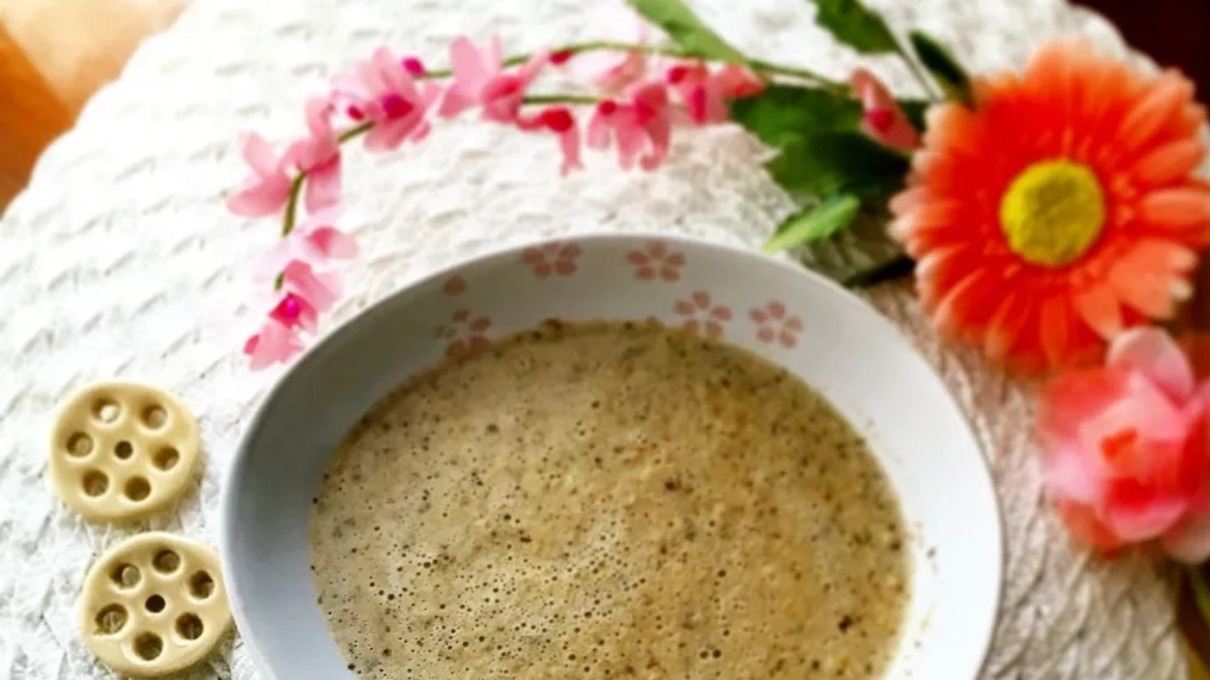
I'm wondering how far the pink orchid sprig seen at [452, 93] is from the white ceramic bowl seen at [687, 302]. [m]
approximately 0.080 m
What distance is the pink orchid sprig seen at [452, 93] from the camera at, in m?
approximately 0.503 m
